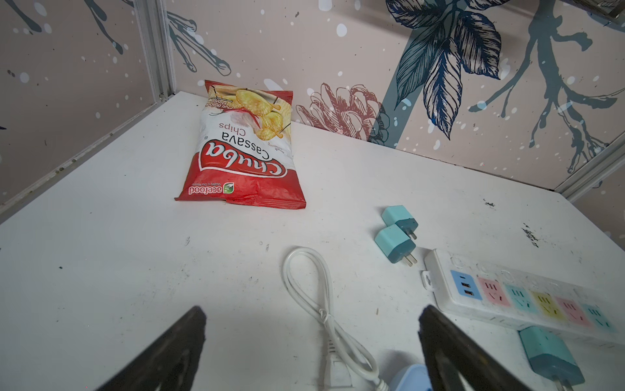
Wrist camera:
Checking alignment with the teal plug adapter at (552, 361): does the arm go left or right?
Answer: right
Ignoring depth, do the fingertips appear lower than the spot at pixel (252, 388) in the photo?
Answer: no
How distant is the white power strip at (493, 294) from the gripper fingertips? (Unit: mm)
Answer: approx. 329mm
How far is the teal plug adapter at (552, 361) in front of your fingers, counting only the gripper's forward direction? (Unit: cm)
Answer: approx. 8.0cm
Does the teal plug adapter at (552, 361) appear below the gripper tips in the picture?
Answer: yes
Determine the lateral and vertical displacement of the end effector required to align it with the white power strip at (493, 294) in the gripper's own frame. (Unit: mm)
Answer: 249mm to the right; 162mm down
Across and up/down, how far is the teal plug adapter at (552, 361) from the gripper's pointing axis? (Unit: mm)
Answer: 283mm to the right; 194mm down
